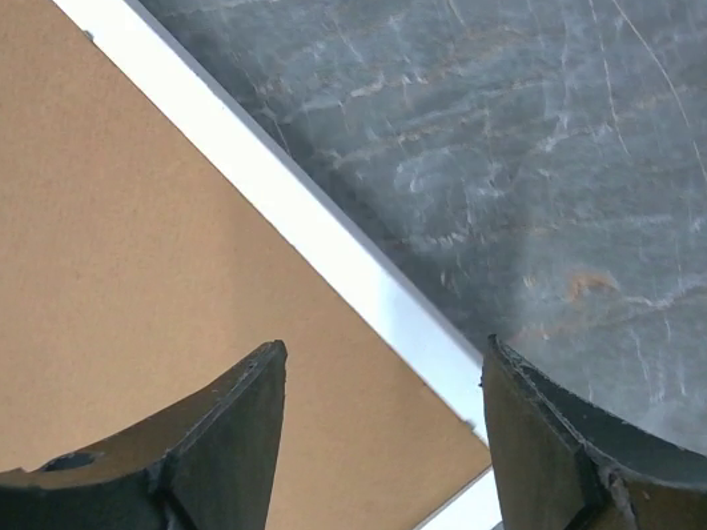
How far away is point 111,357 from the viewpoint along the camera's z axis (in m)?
0.243

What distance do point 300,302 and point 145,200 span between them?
72 millimetres

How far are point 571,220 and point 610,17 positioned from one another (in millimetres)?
73

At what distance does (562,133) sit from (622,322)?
0.249 ft

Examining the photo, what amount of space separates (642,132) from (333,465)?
0.175 m

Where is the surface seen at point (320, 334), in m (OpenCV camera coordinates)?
(-0.013, 0.027, 0.225)

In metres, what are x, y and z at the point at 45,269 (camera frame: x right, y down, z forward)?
(-0.124, 0.002, 0.240)

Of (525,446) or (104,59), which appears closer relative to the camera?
(525,446)

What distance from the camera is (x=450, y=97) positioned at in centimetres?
21.5

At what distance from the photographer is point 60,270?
0.240 meters

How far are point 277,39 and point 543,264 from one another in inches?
5.21

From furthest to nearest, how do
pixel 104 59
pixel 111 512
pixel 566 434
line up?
pixel 104 59 > pixel 566 434 > pixel 111 512

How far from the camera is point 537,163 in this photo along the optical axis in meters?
0.214

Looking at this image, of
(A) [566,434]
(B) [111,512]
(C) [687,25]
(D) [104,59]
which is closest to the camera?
(B) [111,512]

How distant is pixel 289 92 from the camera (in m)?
0.224

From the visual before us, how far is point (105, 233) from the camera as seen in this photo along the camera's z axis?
0.770 ft

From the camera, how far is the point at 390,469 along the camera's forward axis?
0.227m

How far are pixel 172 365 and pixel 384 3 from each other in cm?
16.3

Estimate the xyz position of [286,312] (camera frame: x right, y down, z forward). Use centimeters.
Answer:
(-2.6, 1.9, 22.7)

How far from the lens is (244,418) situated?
106 mm

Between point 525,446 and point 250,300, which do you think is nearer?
point 525,446

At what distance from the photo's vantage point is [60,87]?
0.229 m
